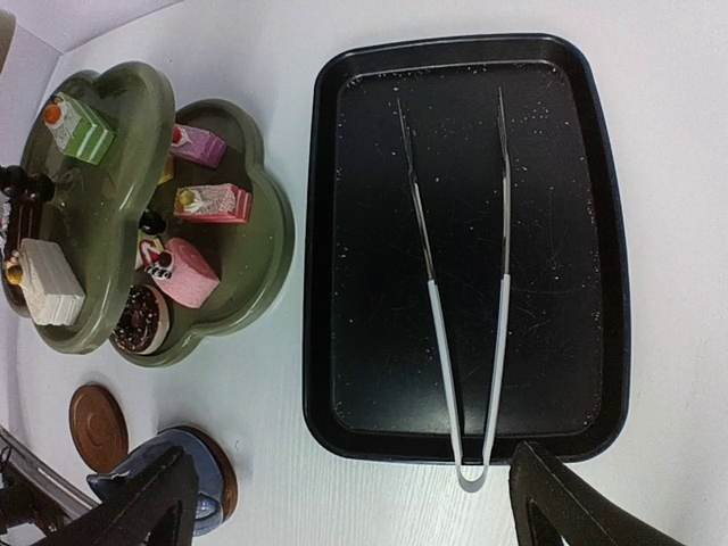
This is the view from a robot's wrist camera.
Robot, how far forward along the approach axis is the black tray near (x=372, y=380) from your fingertips? Answer: 168 mm
Determine the left-right offset of the black tray from the fingertips. Answer: right 15 mm
